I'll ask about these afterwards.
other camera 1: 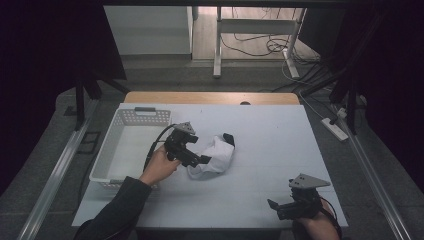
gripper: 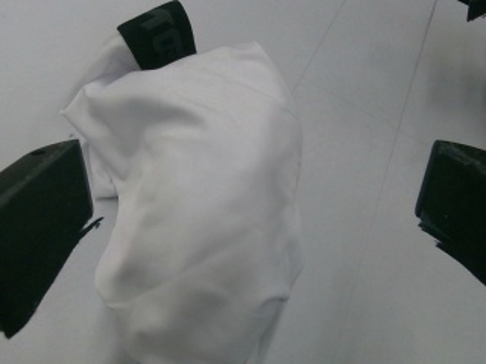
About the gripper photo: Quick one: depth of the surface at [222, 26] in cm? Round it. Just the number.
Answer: 29
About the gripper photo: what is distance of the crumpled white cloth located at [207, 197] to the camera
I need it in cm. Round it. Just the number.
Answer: 13
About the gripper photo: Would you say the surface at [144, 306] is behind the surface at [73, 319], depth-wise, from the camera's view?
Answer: No
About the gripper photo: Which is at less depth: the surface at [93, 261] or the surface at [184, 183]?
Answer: surface at [184, 183]
